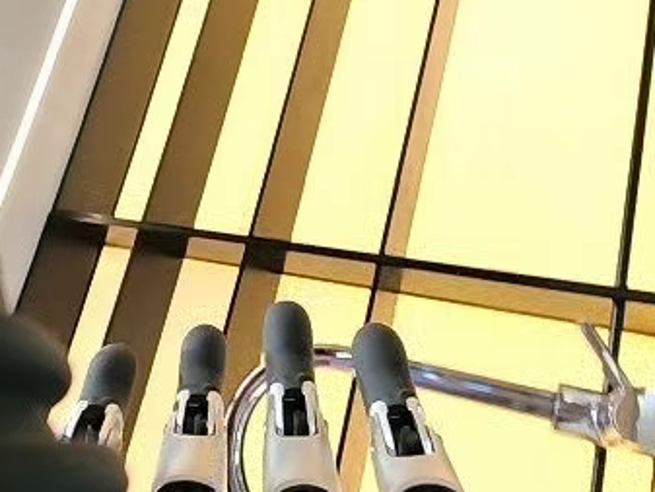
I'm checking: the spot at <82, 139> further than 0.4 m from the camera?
yes
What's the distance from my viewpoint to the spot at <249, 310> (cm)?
about 81.2 cm
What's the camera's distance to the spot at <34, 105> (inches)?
about 31.5 in
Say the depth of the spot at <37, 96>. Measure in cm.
about 80.3 cm
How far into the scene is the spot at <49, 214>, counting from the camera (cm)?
about 84.6 cm
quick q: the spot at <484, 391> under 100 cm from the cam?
yes
